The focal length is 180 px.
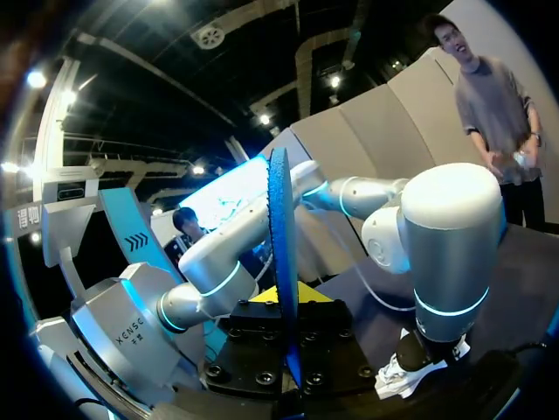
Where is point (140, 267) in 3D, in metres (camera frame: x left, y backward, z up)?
(0.442, -0.384, -0.152)

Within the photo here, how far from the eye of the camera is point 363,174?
1.908 m

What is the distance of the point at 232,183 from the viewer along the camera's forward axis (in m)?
1.795

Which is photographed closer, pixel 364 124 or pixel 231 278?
pixel 231 278

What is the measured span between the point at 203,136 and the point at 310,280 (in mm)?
5039

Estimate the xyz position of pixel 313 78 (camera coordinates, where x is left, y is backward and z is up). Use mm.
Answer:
(-644, -4443, 4155)

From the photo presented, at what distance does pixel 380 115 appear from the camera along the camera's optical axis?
1.807 metres

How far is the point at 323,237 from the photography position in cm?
209.1

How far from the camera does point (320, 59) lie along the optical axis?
3.667 metres

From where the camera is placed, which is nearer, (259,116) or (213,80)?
(213,80)

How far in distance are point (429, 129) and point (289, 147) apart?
1752mm

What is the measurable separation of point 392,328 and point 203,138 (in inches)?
238.69

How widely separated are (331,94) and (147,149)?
5707mm

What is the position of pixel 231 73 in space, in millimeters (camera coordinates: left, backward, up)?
(1444, -3236, 3344)

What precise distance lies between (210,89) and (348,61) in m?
3.982

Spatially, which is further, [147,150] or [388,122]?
[147,150]

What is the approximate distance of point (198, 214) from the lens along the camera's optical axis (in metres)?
1.688

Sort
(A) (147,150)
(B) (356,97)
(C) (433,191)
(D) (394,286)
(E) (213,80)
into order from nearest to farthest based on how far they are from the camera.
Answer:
(C) (433,191)
(D) (394,286)
(B) (356,97)
(E) (213,80)
(A) (147,150)

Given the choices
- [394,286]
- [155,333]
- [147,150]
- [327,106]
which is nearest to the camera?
[155,333]

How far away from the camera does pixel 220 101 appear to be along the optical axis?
392.4 centimetres

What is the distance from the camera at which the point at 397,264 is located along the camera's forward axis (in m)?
0.207

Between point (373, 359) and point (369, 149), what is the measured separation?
6.744 ft

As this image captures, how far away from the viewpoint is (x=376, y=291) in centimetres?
67.1
